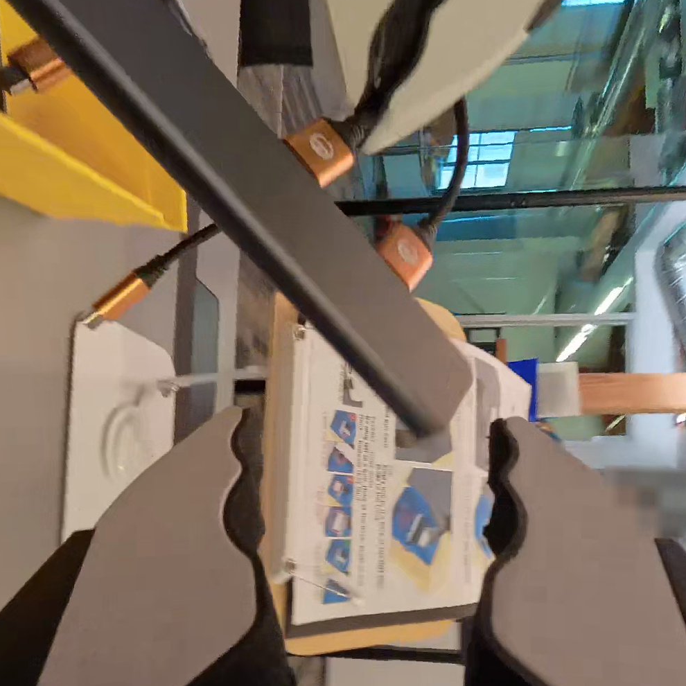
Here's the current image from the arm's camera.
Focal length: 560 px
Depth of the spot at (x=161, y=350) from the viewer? 60.2 cm from the camera.
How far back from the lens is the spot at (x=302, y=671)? Maybe 373.8 cm.
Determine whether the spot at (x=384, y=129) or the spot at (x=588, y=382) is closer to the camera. The spot at (x=384, y=129), by the look of it.
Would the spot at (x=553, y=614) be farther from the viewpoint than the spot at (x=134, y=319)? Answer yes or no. no
